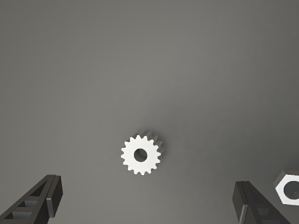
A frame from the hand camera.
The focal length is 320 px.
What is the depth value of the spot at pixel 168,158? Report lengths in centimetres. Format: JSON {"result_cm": 22.6}
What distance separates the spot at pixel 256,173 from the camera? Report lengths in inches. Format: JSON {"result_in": 8.4}
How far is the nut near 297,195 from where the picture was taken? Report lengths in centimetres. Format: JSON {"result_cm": 20.5}
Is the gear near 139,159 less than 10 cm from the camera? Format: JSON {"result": false}
